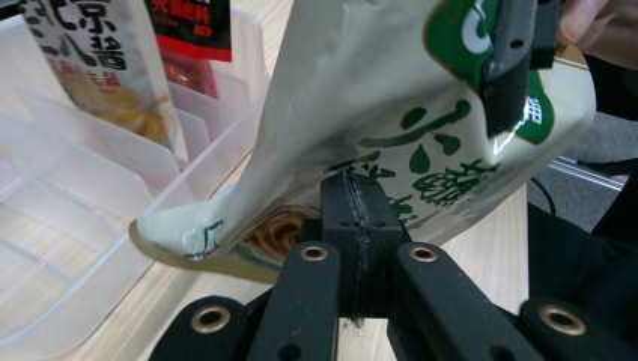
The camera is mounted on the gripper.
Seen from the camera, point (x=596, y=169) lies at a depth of 1.276 metres.
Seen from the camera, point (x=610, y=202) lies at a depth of 1.179 metres.
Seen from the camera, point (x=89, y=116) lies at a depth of 0.197 metres.
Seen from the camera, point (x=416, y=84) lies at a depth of 0.093 metres.
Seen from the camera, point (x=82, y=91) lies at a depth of 0.188 metres.
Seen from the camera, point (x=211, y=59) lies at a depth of 0.220 metres.
